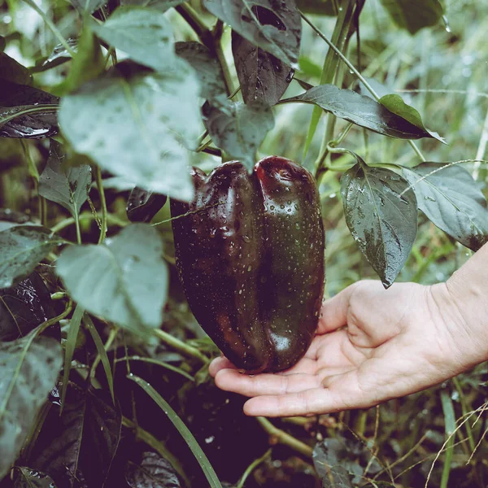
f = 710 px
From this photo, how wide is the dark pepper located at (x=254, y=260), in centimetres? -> Maybe 10 centimetres.
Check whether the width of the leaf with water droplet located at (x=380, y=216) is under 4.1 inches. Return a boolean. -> True
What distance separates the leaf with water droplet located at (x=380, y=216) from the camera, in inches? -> 18 inches or so.
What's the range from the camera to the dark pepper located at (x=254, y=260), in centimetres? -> Roughly 50 centimetres from the viewpoint.
